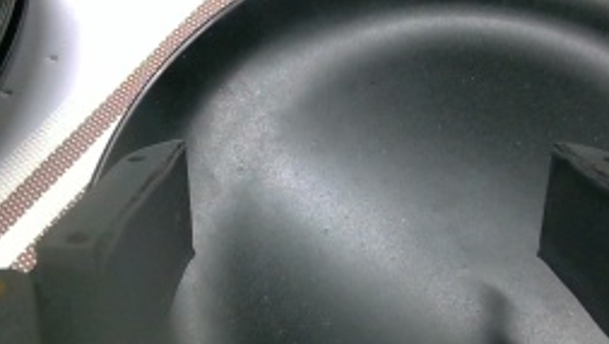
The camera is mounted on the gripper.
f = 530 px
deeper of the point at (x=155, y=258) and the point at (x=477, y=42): The point at (x=477, y=42).
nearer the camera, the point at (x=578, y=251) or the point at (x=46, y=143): The point at (x=578, y=251).
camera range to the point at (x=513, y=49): 17.1 centimeters.
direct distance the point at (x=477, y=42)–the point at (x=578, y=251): 10.4 centimeters.
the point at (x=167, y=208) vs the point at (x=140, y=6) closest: The point at (x=167, y=208).
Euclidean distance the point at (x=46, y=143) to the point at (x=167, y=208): 13.8 centimeters.
